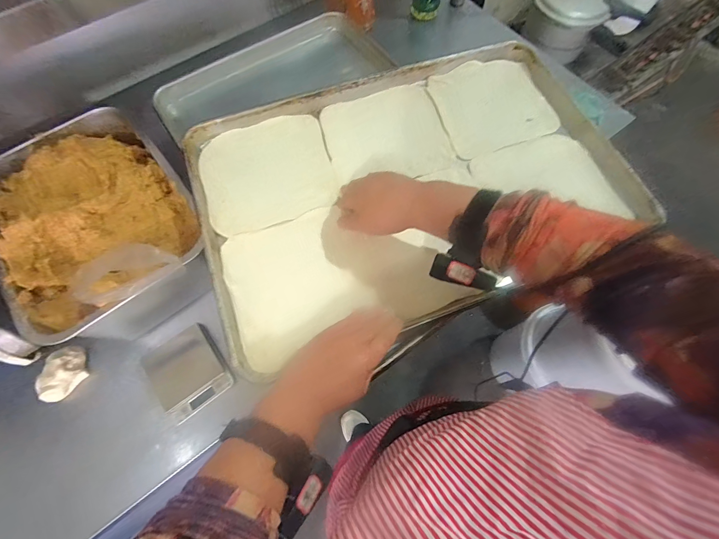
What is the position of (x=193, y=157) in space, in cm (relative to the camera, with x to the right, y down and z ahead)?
(-25.2, -17.0, 48.6)

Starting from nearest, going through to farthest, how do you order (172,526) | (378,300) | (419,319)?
(172,526) → (419,319) → (378,300)

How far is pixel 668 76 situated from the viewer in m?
1.79

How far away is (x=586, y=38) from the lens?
1.22 meters

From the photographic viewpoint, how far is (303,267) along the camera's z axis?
442mm

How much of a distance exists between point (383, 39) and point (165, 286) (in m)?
0.86

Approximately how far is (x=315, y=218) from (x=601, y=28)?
4.880 feet

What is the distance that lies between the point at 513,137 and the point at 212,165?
471mm

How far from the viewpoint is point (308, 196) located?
0.48 m

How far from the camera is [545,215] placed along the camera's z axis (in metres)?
0.28

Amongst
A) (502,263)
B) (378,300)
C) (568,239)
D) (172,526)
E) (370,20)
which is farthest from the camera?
(370,20)

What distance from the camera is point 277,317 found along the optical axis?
42.0cm

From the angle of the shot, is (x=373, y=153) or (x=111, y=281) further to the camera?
(x=373, y=153)

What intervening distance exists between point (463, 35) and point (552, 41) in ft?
2.17

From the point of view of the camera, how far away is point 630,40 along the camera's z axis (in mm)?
1247

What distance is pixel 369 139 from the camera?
50.3 cm

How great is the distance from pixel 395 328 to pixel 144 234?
41.6cm

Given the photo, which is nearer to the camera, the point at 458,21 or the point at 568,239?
the point at 568,239

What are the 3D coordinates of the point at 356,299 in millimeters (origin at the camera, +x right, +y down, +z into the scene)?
(-4, 40, 431)

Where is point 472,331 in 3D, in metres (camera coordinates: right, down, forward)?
(0.395, 0.215, 1.119)

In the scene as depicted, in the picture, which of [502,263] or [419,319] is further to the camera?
[419,319]

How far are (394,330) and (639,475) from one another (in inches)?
9.07

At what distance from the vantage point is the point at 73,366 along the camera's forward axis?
19.95 inches
